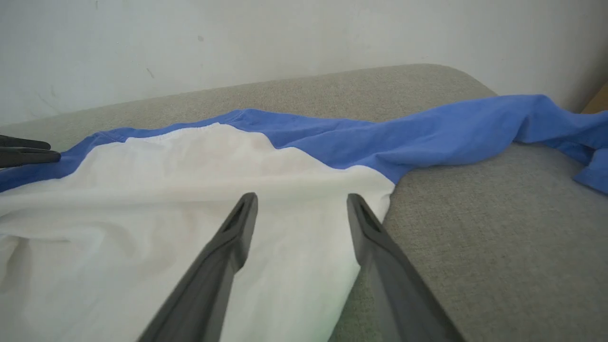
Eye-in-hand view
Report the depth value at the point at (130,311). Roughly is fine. 6in
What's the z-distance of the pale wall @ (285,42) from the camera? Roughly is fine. 17in
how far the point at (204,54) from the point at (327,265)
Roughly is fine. 18in
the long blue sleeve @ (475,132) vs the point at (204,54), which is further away the point at (204,54)
